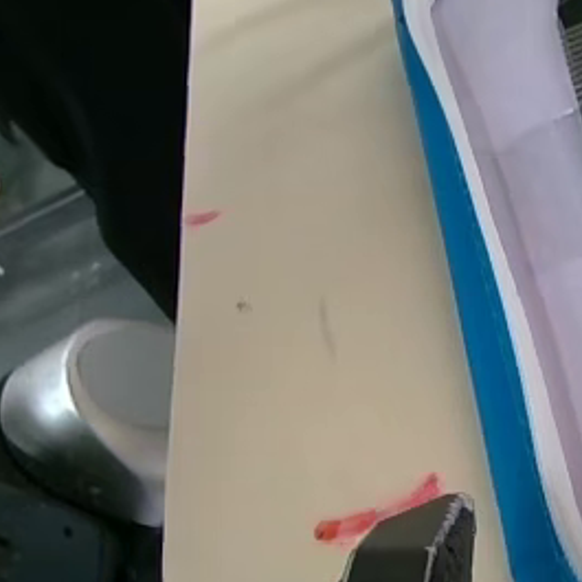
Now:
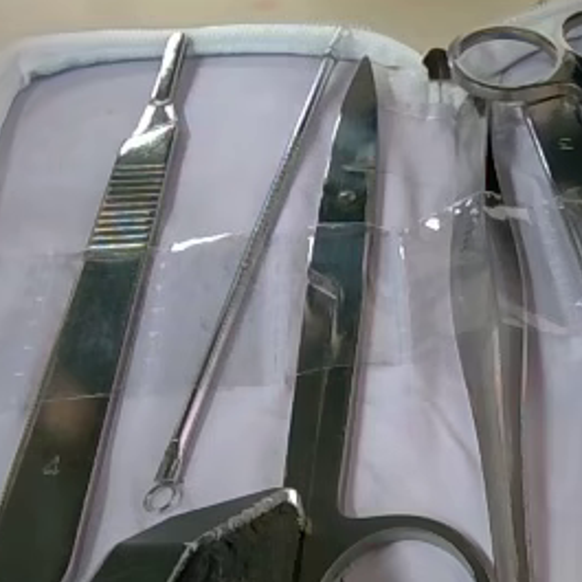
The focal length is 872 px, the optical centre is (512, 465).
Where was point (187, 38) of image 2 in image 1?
out of view
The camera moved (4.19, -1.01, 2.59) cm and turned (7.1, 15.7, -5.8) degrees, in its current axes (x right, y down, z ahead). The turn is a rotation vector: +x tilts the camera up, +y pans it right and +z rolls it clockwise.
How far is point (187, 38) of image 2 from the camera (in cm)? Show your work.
Same point in image 1: out of view, so can't triangulate
Estimated depth ≈ 18.1 cm
